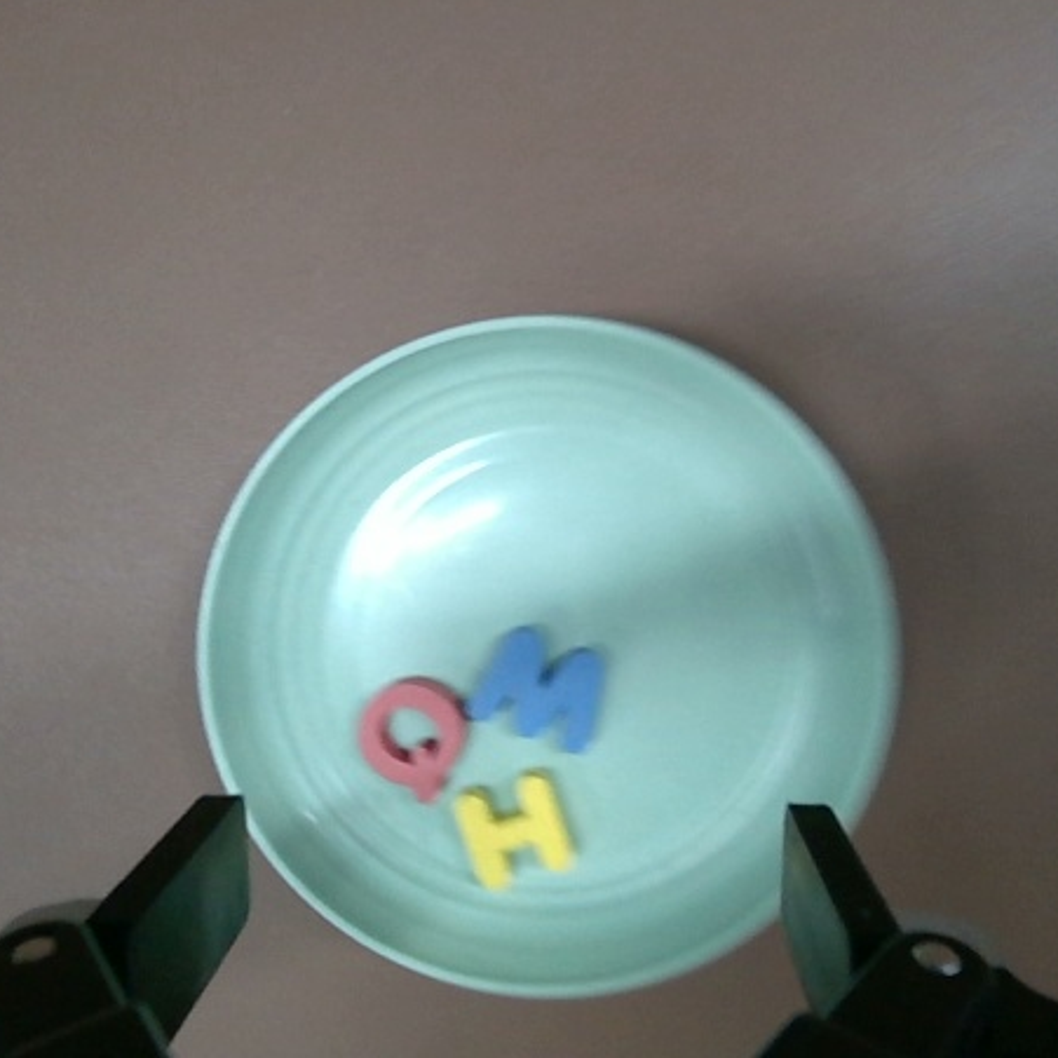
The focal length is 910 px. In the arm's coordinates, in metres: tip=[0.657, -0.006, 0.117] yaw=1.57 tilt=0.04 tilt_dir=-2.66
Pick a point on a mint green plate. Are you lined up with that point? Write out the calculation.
Mint green plate: pixel (585, 482)
Where the gripper would land: (548, 689)
Error right in the picture ≈ 0.012 m
Error up in the picture ≈ 0.063 m
Picture right, in the arm's axes = (cos(yaw), sin(yaw)) = (cos(1.57), sin(1.57)) = (0.001, 1.000)
Picture up, in the arm's axes = (-sin(yaw), cos(yaw)) = (-1.000, 0.001)
Move = error right × picture right + error up × picture up = 0.012 × (0.001, 1.000) + 0.063 × (-1.000, 0.001) = (-0.063, 0.012) m
New position = tip + move = (0.657, -0.006) + (-0.063, 0.012) = (0.594, 0.006) m
Distance to move = √((-0.063)² + 0.012²) = 0.064 m
Lined up (within 0.02 m)? 0.064 ≥ 0.02, so no
